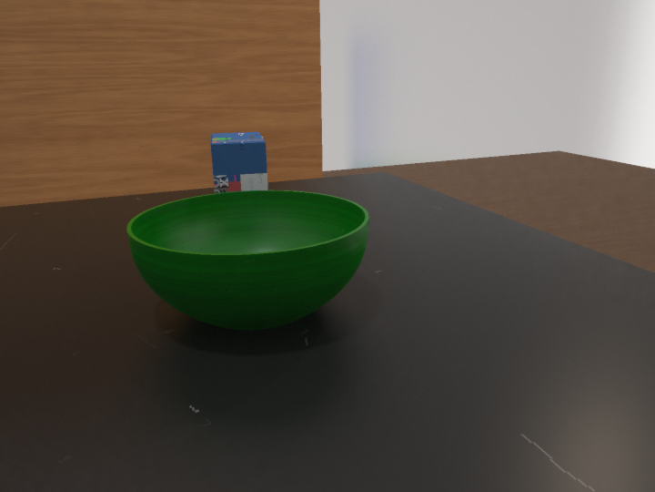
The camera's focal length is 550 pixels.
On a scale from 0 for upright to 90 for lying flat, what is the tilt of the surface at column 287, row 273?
7 degrees

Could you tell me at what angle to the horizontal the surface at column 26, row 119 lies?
90 degrees

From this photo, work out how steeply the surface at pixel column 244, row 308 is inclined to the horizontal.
60 degrees

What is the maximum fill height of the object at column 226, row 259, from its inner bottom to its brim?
1.5 in

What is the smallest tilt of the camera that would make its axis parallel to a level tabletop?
18 degrees

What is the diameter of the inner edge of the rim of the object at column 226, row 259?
4.2 in

